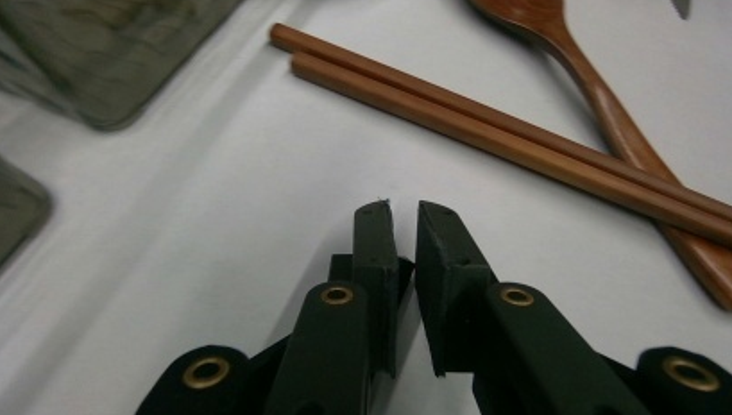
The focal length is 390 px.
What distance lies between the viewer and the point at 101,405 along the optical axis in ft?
0.318

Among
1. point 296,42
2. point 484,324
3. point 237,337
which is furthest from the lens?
point 296,42

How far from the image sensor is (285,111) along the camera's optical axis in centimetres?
14.1

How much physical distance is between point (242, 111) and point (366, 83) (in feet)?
0.149

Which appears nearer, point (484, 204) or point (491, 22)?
point (484, 204)

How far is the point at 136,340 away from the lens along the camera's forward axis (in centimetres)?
10.4

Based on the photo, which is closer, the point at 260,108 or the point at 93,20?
the point at 93,20

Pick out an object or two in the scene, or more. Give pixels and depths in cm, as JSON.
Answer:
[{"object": "chopsticks", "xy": [489, 129], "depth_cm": 12.8}, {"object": "wooden spoon", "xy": [607, 120], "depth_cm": 13.4}]

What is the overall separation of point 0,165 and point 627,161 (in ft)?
0.608

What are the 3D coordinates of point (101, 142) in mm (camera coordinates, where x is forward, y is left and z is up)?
(132, 90, 22)

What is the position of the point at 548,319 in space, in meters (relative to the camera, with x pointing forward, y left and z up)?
(0.063, -0.030, -0.018)

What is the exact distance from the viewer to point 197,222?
120 mm

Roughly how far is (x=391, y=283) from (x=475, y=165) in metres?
0.075

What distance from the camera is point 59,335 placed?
0.341 feet

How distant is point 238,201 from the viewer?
12.4 centimetres

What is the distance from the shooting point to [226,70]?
5.85 inches

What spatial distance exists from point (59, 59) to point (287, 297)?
0.091m

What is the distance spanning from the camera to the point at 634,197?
0.118 m
